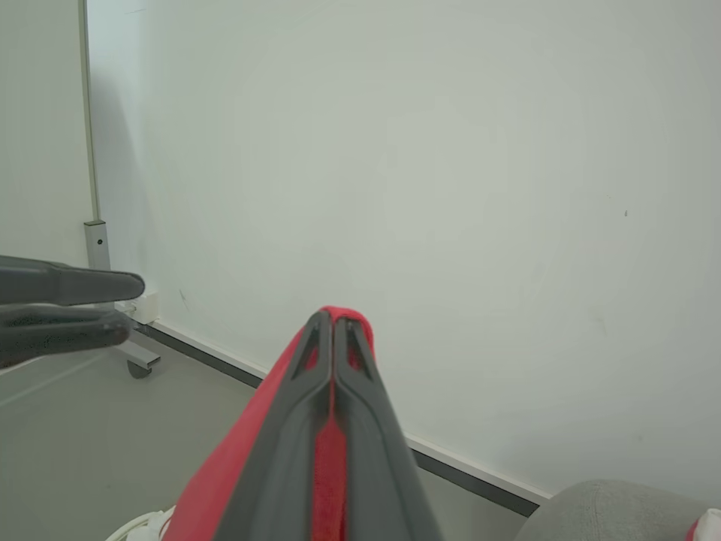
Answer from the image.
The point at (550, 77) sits 54.1 cm from the camera.
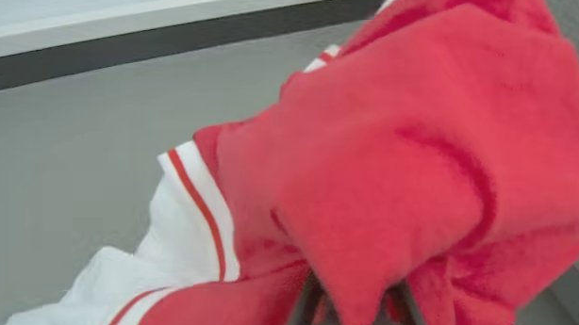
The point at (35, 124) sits 50.0 cm from the camera.
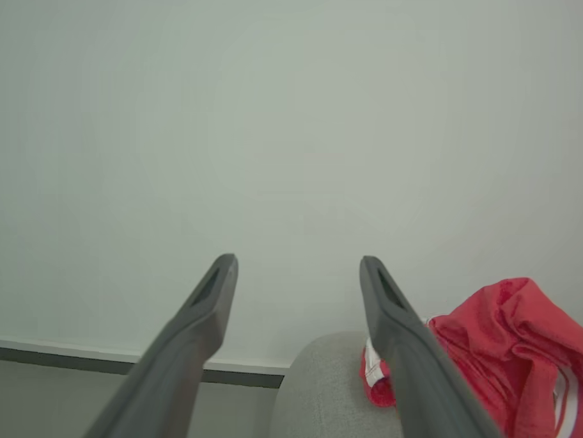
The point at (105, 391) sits 68.6 cm from the camera.
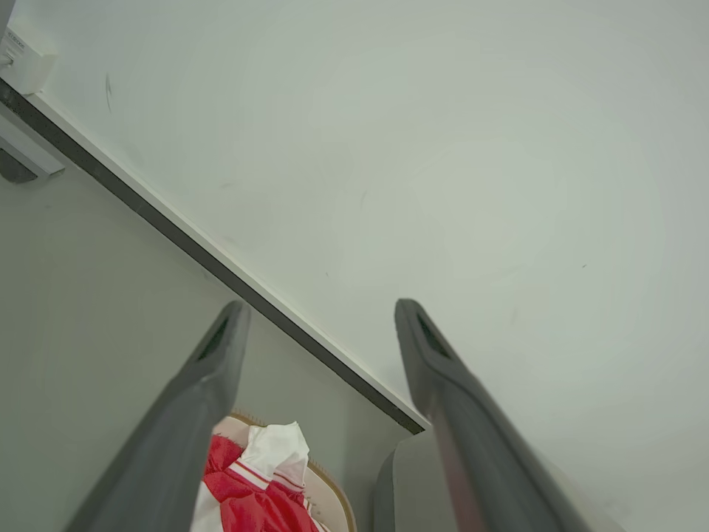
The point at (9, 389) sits 38.4 cm from the camera.
